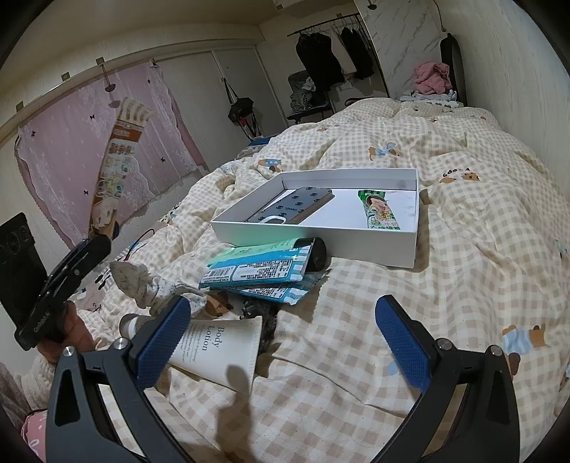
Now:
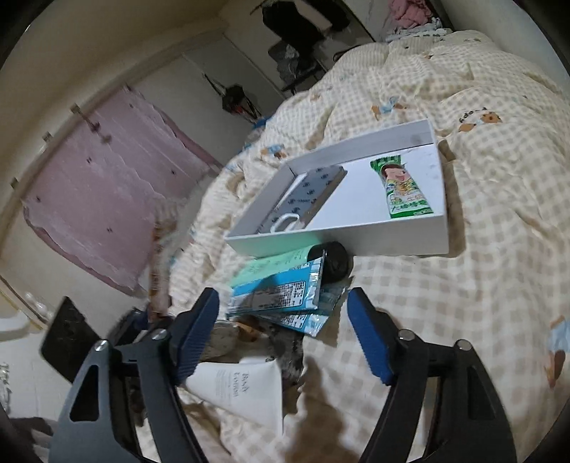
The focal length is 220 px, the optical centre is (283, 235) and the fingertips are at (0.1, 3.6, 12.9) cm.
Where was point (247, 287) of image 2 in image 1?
[229, 262]
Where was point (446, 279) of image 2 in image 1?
[411, 284]
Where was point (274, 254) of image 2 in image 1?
[256, 244]
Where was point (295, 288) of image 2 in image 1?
[282, 264]
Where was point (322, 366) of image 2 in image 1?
[299, 335]
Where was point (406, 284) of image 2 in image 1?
[378, 280]
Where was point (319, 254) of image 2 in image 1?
[306, 243]
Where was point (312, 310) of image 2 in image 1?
[295, 283]
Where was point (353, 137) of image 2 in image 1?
[346, 168]
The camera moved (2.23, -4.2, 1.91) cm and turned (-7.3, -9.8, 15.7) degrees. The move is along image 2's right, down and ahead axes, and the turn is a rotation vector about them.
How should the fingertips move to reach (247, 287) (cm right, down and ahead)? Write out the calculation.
Match in image 1: (229, 262)
Lens distortion: small
Corrected for the turn = (229, 262) rotated by (7.3, 9.8, -15.7) degrees = (273, 242)
Parallax in y = 242 - 287 = -45 px
Pixels from centre = 242 - 235 = 7 px
Depth = (focal length * move down - pixels from centre * move ahead) / parallax = (220 * (-4.2) - 7 * 1.91) / (-45) = (-924 - 13.37) / (-45) = -937.37 / (-45) = 20.8 cm
Right of the camera = (x - centre x) * depth / focal length = (247 - 283) * 20.8 / 220 = -3.4 cm
Down from the camera = (y - centre y) * depth / focal length = (287 - 235) * 20.8 / 220 = 4.9 cm
Offset = (right, down, depth) - fingertips = (-3.4, 4.9, 20.8) - (0.1, 3.6, 12.9) = (-3.5, 1.3, 7.9) cm
Would the fingertips close on that exact spot? no
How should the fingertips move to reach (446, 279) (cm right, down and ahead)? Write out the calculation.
Match in image 1: (411, 284)
Lens distortion: too large to triangulate
Depth by eye ≈ 11.7 cm
Right of the camera ≈ 11.2 cm
Down from the camera ≈ 3.0 cm
Offset = (right, down, depth) - fingertips = (11.2, 3.0, 11.7) - (0.1, 3.6, 12.9) = (11.1, -0.6, -1.2) cm
Would the fingertips close on that exact spot? no
